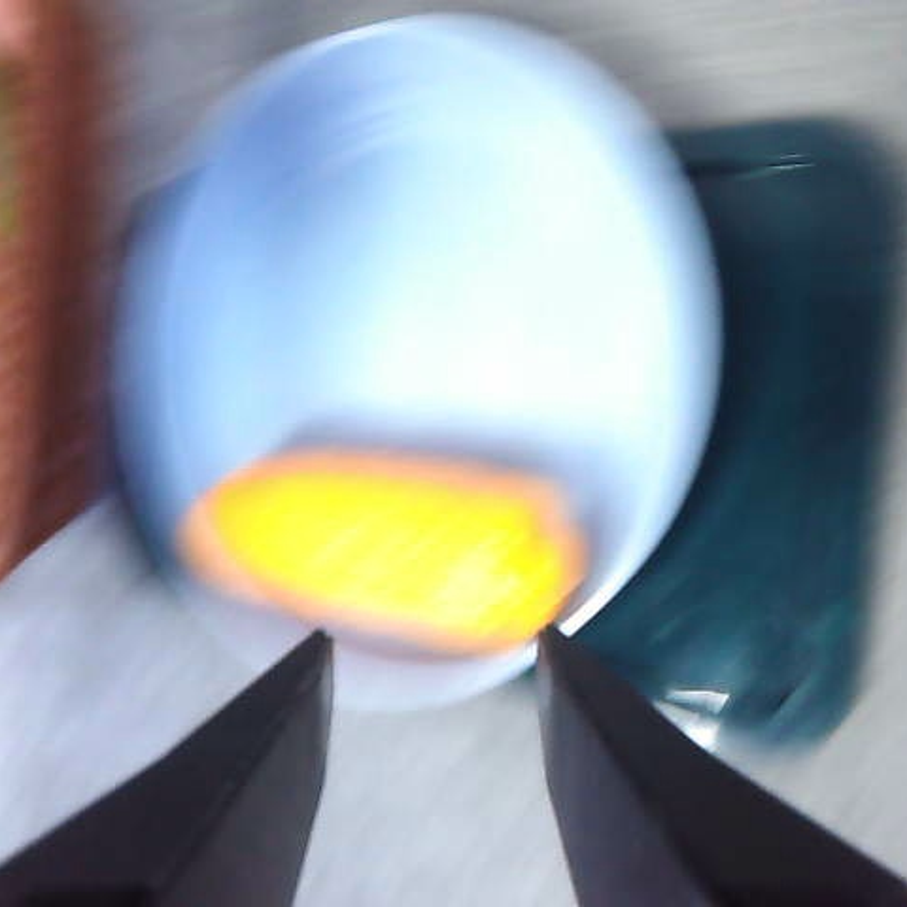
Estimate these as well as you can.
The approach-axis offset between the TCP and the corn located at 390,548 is 4.2 in.
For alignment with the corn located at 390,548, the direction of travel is left.
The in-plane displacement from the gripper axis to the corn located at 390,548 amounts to 0.5 in to the left and 1.5 in down.
